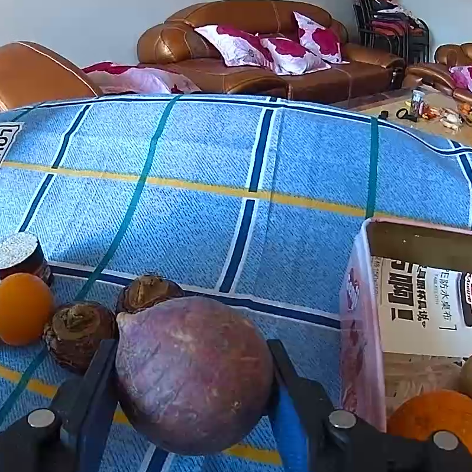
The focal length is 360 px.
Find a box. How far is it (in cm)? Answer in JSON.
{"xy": [379, 238], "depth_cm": 17.4}
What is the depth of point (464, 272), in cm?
17.3
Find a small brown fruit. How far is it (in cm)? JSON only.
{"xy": [77, 328], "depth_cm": 15.6}
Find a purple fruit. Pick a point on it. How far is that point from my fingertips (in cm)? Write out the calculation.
Where the fingertips would meet: at (190, 354), depth ≈ 12.9 cm
Purple fruit: at (191, 363), depth ≈ 9.0 cm
Ahead = object depth - fingertip depth = 9.0 - 12.9 = -3.9 cm
Right of the fingertips ≈ 0.0 cm
Down from the fingertips ≈ -0.9 cm
Distance = sqrt(ahead^2 + right^2 + down^2) = sqrt((-3.9)^2 + 0.0^2 + (-0.9)^2) = 4.0 cm
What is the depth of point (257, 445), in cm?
13.2
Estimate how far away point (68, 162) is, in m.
0.272
